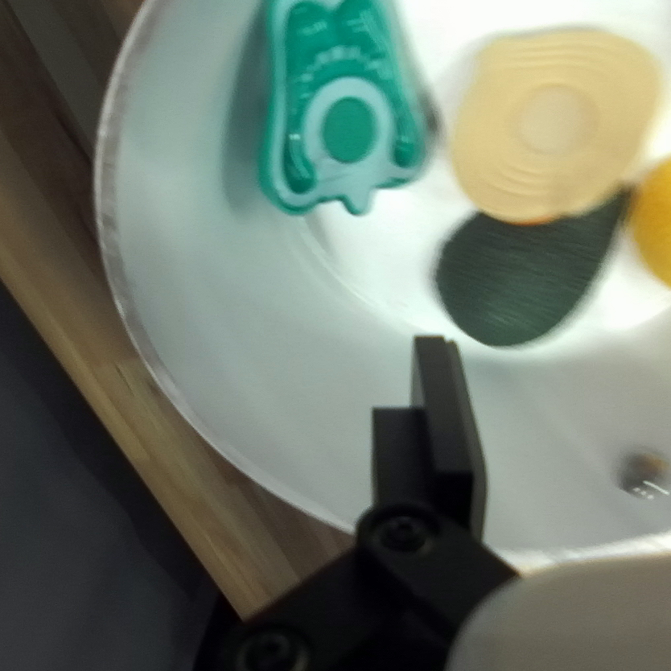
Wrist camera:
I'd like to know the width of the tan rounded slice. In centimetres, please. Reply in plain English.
A gripper closing on the tan rounded slice needs an opening of about 5.1 centimetres.
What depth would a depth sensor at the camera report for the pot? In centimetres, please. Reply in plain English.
From where the picture was taken, the pot is about 26.4 centimetres away.
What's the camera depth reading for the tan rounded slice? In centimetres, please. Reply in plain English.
The tan rounded slice sits 23.6 centimetres from the camera.
